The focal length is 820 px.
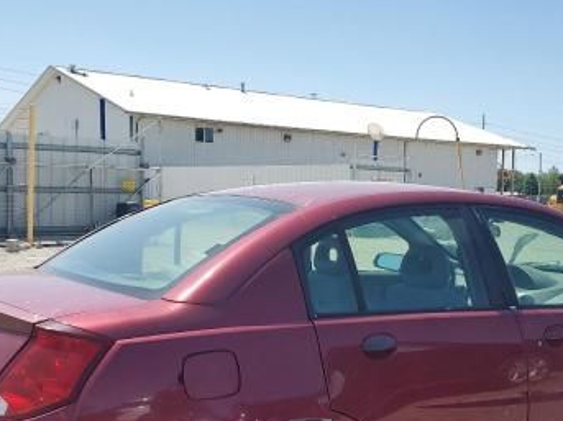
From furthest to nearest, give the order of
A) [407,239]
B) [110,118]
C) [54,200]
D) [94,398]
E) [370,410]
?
1. [110,118]
2. [54,200]
3. [407,239]
4. [370,410]
5. [94,398]

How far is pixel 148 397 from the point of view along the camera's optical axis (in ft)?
8.41

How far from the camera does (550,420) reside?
3.52m

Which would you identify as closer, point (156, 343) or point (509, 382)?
point (156, 343)

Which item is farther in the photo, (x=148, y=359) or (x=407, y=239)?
(x=407, y=239)

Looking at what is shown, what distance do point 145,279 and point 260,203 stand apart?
2.08 feet

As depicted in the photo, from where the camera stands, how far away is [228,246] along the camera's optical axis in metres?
3.06

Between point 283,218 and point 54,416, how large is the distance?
1.16 m

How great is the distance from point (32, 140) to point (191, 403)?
748 inches

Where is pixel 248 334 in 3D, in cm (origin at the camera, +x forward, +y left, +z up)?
(278, 11, -43)

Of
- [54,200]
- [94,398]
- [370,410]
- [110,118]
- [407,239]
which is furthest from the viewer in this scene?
[110,118]

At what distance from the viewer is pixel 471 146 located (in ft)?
146

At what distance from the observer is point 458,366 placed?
10.6ft

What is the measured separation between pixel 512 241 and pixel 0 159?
71.8 ft

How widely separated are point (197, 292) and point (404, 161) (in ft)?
108

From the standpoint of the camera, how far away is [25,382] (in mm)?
2567

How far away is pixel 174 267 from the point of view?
3.09 meters

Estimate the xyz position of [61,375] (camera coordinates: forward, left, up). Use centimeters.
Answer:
(254, 68, -52)

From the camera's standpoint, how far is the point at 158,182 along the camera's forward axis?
84.8 feet

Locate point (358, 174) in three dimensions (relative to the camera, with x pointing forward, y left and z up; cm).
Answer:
(2274, -215, 99)

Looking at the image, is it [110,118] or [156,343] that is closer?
[156,343]

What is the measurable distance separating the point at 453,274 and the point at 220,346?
1.22 metres

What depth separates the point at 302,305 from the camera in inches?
116
